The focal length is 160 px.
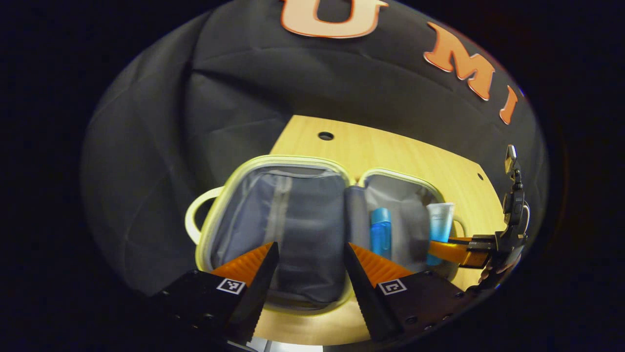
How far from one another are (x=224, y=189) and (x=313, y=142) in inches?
14.05

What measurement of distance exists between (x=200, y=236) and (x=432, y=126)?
83.8 cm

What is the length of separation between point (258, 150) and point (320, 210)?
1.825ft

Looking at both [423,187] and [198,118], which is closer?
[423,187]

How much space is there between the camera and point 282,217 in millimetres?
281

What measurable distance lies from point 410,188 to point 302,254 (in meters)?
0.307

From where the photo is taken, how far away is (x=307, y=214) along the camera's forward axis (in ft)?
0.932

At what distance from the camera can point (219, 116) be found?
1.725ft

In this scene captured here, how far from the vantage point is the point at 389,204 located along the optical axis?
353 mm

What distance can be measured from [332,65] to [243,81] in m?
0.321

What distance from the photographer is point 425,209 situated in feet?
1.066

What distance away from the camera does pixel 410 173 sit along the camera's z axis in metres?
0.470

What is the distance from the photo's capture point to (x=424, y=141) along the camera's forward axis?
595mm

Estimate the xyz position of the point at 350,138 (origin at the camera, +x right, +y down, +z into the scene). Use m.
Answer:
(0.144, -0.179, 0.569)

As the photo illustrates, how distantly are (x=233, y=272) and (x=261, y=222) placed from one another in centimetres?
20.1

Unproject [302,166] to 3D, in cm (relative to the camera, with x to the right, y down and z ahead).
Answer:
(-2.1, -3.1, 33.3)

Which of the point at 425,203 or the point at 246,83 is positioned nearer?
the point at 425,203

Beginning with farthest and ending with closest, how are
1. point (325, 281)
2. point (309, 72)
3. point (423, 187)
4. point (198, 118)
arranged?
point (198, 118) → point (309, 72) → point (423, 187) → point (325, 281)

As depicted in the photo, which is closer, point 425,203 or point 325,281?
point 325,281

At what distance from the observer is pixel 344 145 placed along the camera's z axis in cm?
53.1

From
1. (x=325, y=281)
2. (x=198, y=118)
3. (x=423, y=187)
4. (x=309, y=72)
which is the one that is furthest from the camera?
(x=198, y=118)

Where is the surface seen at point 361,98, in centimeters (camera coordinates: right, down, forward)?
(17.1, -32.4, 46.6)

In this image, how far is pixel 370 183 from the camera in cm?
35.1
